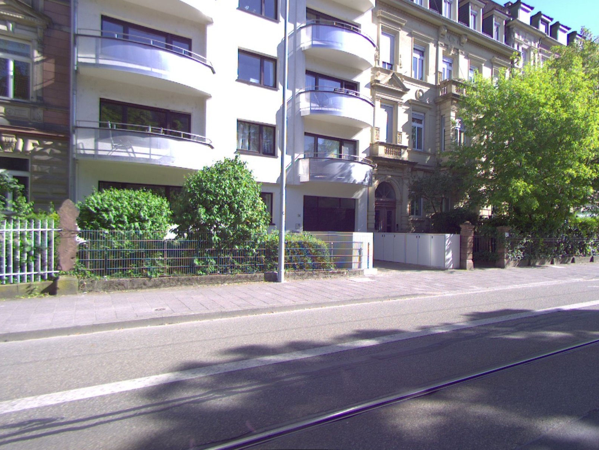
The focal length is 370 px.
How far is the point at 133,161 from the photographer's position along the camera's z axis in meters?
13.7

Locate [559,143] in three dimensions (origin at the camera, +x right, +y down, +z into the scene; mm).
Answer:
(11056, -3321, 15575)

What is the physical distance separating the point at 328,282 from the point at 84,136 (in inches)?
385

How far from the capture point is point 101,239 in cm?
922

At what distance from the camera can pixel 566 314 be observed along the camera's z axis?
22.0 feet

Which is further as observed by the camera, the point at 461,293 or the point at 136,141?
the point at 136,141

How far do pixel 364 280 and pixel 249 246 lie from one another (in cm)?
323

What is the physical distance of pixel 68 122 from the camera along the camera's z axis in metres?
12.7

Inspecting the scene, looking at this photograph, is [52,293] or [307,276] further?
[307,276]

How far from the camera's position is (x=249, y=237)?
32.6ft

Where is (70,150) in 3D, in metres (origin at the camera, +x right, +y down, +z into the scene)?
(-7.79, -2.43, 12.69)

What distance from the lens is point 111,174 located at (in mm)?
13297

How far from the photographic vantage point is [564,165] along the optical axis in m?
17.4

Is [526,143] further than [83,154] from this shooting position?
Yes

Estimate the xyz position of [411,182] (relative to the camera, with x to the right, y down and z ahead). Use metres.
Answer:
(5.53, -1.98, 18.05)

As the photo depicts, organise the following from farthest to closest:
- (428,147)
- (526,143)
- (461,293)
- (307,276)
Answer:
(428,147) → (526,143) → (307,276) → (461,293)

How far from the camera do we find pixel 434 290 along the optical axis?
937 cm

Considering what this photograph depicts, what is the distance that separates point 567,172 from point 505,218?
3328mm

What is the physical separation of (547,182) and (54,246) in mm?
18188

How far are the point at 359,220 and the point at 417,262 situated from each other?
484cm

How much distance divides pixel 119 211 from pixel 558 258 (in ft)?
63.8

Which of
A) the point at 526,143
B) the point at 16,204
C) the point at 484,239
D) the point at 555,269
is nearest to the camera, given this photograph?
the point at 16,204

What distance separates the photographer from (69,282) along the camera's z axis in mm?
7705
